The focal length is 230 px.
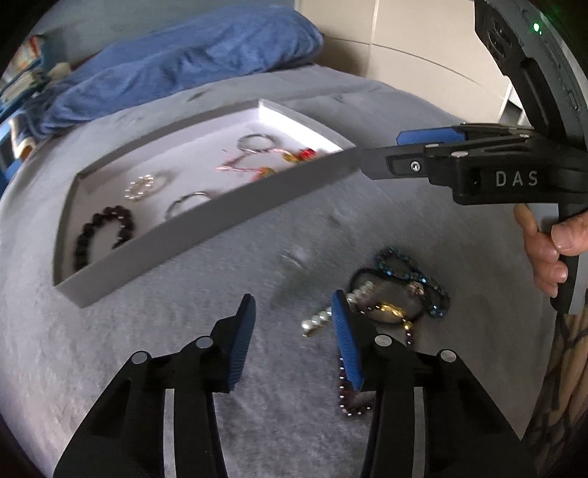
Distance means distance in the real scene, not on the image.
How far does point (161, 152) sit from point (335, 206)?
0.776ft

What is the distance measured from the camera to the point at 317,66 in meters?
0.79

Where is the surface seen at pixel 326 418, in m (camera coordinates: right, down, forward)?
(0.017, 0.094, 0.094)

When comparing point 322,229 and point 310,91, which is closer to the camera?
point 322,229

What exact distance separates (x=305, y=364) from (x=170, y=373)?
0.257 ft

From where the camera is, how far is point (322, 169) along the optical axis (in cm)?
19.5

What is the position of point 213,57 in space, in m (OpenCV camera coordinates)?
(-0.310, -0.716, 0.614)

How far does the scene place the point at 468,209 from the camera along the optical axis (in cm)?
21.2

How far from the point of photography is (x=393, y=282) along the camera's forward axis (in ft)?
0.49

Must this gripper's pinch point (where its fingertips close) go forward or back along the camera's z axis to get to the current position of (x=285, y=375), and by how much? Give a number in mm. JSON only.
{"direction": "back", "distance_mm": 21}

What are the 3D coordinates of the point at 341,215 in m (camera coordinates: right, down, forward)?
(0.041, -0.024, 0.191)

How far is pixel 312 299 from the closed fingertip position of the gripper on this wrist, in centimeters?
1.6

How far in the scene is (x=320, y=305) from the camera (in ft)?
0.45

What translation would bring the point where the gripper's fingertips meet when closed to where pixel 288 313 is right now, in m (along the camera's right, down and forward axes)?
(-0.003, 0.008, 0.004)

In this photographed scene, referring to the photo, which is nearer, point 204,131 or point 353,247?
point 353,247

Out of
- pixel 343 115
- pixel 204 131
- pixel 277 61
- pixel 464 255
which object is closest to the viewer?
pixel 464 255

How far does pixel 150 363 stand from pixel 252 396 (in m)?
0.07

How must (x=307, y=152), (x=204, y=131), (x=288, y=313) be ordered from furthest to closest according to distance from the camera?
(x=204, y=131)
(x=307, y=152)
(x=288, y=313)

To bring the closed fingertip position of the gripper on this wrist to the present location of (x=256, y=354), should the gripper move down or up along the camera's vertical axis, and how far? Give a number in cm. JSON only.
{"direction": "down", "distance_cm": 2.8}

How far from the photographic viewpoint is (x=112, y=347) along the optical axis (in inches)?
4.12

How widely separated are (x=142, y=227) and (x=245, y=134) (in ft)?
0.61

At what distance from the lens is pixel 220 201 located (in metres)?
0.15

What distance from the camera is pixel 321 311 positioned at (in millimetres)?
134

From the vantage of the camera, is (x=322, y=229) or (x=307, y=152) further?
(x=307, y=152)

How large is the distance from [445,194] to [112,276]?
1.114 feet

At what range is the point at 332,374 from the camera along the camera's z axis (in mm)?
111

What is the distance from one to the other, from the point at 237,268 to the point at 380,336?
0.11 m
